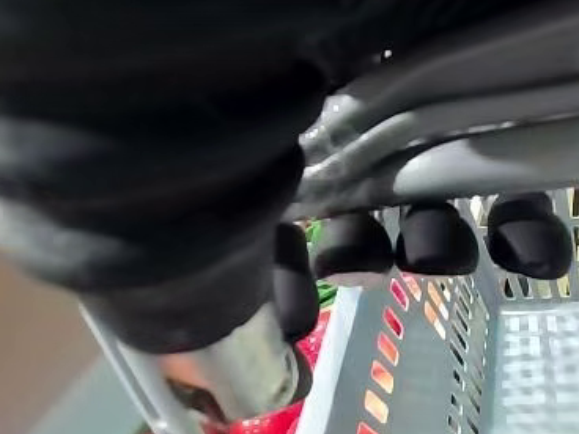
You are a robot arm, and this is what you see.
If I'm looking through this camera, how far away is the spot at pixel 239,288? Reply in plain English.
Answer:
6.5 cm or so.
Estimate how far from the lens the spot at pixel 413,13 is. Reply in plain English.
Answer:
The spot at pixel 413,13 sits about 7.0 cm away.
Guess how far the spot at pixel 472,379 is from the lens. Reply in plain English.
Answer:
It's roughly 28.3 cm from the lens.
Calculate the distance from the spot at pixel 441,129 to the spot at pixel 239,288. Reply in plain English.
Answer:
~4.4 cm
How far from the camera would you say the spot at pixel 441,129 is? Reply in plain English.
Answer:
8.1 cm from the camera.
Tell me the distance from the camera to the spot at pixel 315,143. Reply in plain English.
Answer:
Roughly 9.0 cm from the viewpoint.
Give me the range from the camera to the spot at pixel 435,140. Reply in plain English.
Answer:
8.3 cm.
